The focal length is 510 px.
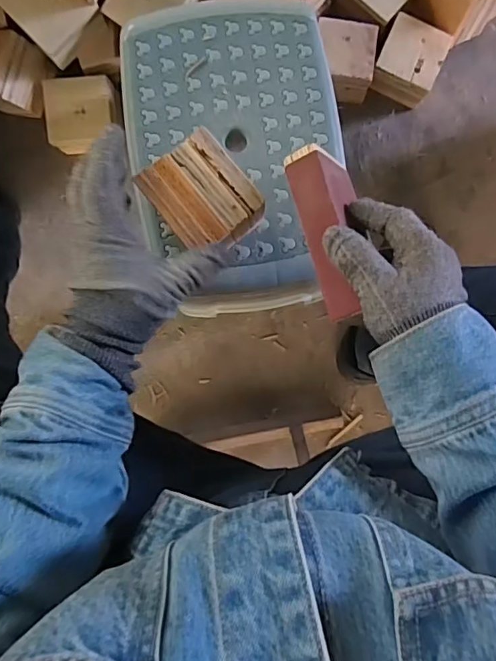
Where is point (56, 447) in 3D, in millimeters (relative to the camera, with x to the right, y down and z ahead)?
(-125, 76, 351)

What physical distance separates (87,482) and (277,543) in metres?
0.161

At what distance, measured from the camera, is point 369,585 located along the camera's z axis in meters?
0.256

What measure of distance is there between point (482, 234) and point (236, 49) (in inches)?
20.40

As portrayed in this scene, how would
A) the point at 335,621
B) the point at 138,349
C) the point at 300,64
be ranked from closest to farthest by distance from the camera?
1. the point at 335,621
2. the point at 138,349
3. the point at 300,64

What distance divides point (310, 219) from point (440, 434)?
0.189 meters

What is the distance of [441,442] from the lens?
1.129ft

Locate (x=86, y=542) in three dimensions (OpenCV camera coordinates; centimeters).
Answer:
(-10.4, 13.7, 35.1)

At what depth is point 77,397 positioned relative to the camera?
0.364 metres

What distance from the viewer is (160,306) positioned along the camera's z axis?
382 mm

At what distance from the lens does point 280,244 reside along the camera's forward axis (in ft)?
1.724

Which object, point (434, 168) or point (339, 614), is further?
point (434, 168)

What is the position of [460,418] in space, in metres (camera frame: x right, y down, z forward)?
(0.142, 0.058, 0.334)

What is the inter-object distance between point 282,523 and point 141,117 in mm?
433

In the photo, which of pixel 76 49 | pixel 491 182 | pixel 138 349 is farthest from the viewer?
pixel 491 182

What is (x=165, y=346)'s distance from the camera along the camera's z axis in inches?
33.05

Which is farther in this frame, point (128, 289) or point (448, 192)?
point (448, 192)

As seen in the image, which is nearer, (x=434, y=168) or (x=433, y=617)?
(x=433, y=617)

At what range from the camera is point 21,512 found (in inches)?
13.10

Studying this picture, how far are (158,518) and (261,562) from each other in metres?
0.130

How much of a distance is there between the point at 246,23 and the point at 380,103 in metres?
0.374

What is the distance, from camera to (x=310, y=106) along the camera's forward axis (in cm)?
51.8

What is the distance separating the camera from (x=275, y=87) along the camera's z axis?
51.8cm
